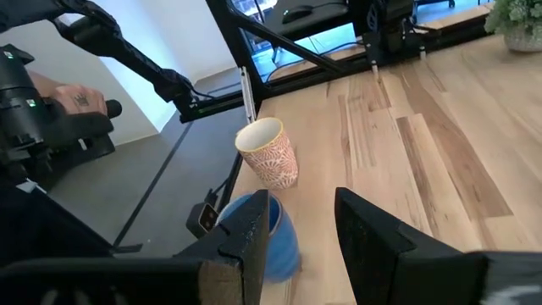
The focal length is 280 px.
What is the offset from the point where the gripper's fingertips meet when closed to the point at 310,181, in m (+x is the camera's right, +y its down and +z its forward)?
(0.048, 0.030, 0.362)

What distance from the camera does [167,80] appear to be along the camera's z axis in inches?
28.85

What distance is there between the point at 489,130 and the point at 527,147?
0.054m

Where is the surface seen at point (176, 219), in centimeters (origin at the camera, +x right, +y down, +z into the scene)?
(-69.0, 45.6, 189.6)

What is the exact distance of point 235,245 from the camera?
6.3cm

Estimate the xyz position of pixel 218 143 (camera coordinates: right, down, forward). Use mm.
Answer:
(-511, -85, 2454)

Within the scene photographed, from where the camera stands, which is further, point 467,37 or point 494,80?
point 467,37

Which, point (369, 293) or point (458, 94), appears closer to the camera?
point (369, 293)

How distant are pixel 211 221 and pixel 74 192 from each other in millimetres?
3133

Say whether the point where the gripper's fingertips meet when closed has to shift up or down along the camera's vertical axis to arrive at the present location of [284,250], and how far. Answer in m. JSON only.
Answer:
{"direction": "down", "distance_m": 0.093}

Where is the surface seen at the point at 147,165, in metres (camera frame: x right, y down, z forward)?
(-1.252, 0.122, 2.666)

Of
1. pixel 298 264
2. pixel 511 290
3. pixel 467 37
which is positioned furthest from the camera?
pixel 467 37

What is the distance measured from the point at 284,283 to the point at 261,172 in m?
0.172

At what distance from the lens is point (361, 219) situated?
78 mm

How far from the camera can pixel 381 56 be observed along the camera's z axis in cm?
65.8

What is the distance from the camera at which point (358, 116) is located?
1.825 feet

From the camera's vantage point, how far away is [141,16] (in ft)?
10.398

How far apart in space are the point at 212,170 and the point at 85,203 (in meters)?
1.404

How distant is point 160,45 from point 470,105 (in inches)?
143.02

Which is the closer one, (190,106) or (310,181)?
(310,181)

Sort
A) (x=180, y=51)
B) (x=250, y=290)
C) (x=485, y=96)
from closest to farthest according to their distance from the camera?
(x=250, y=290)
(x=485, y=96)
(x=180, y=51)

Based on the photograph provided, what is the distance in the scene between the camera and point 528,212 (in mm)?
306

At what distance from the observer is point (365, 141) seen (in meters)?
0.495

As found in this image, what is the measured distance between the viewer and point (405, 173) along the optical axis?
1.346 ft

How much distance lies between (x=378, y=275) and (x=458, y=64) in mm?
637

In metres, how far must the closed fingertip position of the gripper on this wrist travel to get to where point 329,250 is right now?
0.285

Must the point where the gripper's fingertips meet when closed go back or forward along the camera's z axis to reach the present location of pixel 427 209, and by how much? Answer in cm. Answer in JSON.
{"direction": "forward", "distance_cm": 24.5}
